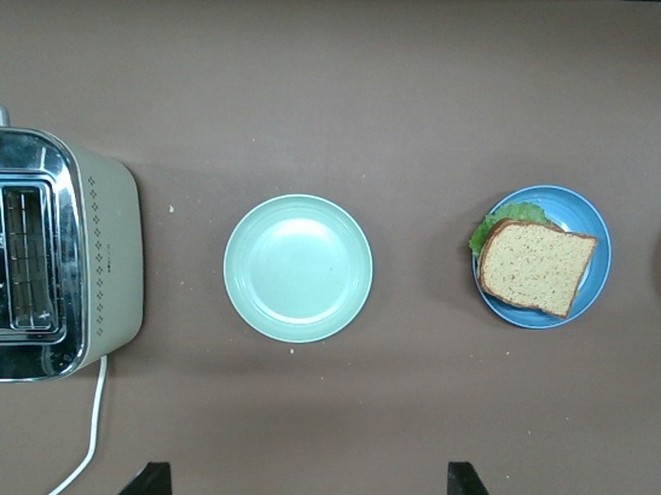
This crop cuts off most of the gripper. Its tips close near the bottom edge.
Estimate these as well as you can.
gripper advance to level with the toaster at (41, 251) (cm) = 32
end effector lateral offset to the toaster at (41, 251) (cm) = left 30
